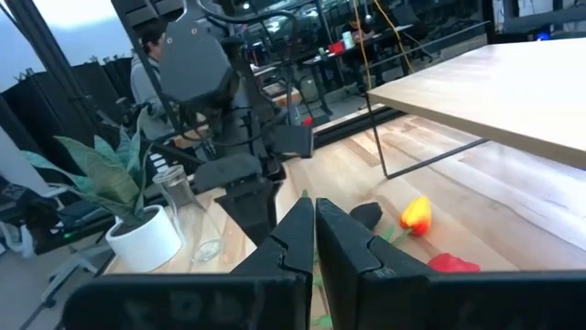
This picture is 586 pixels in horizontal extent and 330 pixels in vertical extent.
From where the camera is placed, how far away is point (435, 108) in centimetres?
27.7

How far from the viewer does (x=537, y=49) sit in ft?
1.08

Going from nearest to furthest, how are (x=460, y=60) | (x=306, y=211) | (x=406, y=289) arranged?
(x=406, y=289), (x=306, y=211), (x=460, y=60)

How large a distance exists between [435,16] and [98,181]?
14.605 feet

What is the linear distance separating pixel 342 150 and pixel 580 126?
0.48m

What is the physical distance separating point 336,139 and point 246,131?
17.20 inches

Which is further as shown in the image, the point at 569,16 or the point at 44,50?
the point at 569,16

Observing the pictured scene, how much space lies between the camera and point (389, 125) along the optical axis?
0.69 meters

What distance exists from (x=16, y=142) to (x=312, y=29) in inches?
148.48

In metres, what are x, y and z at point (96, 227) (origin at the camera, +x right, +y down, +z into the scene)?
(-0.478, 0.161, 0.725)

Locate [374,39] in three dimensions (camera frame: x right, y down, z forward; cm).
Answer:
(107.4, -158.7, 385.8)

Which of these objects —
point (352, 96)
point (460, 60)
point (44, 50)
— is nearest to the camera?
point (460, 60)

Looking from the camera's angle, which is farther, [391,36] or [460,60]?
[391,36]

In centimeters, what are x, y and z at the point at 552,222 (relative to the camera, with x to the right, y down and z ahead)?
(26.1, 6.0, 29.5)

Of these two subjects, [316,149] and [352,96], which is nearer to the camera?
[316,149]

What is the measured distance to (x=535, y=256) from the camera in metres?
0.27

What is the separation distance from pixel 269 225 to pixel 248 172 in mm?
67

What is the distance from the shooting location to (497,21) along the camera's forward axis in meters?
3.01

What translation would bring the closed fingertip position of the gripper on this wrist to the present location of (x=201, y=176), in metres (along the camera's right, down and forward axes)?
(-0.087, -0.006, 0.145)

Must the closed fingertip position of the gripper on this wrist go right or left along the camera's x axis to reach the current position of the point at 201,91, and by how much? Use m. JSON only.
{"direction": "left", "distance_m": 0.089}

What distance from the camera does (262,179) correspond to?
282mm

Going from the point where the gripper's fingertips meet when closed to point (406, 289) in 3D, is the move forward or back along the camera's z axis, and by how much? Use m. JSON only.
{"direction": "back", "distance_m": 0.066}

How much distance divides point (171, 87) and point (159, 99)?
5.763 feet

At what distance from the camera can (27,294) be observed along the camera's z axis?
2.39 metres

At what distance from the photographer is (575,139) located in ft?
0.52

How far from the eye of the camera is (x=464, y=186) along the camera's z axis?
394mm

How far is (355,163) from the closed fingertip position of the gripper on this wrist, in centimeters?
47.6
